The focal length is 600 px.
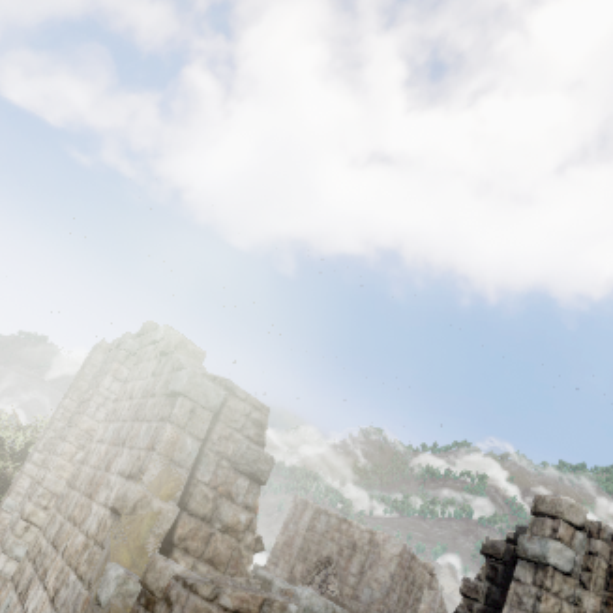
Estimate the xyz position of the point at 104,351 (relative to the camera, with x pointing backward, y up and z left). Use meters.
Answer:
(-18.63, -1.43, 6.48)

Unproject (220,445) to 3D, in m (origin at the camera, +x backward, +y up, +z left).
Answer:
(-9.99, -2.23, 1.48)

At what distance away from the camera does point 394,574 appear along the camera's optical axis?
28313 millimetres

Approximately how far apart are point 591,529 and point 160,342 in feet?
32.1

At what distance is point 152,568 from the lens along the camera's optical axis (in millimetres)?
5783

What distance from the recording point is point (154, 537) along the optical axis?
8665 mm

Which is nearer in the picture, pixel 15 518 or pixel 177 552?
pixel 177 552

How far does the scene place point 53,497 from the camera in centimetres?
1281

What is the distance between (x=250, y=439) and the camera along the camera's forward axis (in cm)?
1027

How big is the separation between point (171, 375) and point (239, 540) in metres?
2.89

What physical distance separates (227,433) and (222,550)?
5.59 feet

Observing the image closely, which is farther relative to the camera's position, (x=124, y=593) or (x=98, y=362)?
(x=98, y=362)

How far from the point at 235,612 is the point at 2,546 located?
9854mm

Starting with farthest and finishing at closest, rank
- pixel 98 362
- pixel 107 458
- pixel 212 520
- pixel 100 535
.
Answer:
pixel 98 362 → pixel 107 458 → pixel 212 520 → pixel 100 535

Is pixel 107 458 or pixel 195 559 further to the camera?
pixel 107 458

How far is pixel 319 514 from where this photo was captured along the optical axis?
3175cm

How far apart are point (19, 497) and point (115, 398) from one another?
5.87m

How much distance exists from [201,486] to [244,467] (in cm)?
76

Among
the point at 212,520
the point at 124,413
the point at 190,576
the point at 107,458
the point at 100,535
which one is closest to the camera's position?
the point at 190,576

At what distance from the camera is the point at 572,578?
43.5ft

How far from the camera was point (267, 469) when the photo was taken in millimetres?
10263

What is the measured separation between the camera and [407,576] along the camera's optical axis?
99.6 feet

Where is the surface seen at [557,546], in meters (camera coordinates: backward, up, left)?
(-13.12, -4.68, -4.84)
